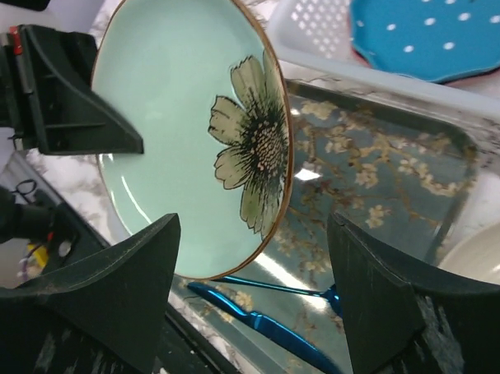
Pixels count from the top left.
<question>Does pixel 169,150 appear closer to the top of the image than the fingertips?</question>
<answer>yes</answer>
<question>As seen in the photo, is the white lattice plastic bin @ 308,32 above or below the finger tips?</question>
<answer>above</answer>
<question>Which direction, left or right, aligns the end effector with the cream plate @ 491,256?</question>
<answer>right</answer>
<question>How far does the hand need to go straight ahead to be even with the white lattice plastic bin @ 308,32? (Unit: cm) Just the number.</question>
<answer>27.1</answer>
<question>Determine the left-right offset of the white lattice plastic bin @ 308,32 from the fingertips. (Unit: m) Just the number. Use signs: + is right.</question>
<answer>+0.055</answer>
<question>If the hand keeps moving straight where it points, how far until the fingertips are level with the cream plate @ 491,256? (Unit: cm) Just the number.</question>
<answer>3.8</answer>
